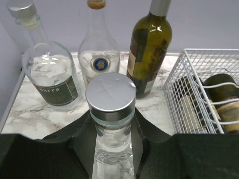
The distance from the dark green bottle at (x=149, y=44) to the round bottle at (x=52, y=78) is 7.3 inches.
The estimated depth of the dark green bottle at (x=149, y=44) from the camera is 10.1 inches.
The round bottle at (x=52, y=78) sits 10.6 inches from the camera.
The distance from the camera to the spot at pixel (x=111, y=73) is 4.3 inches.
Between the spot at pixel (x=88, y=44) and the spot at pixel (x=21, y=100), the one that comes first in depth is the spot at pixel (x=88, y=44).
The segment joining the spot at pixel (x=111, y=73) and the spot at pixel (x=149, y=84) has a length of 9.9 inches.
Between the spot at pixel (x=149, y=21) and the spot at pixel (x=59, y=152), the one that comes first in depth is the spot at pixel (x=59, y=152).
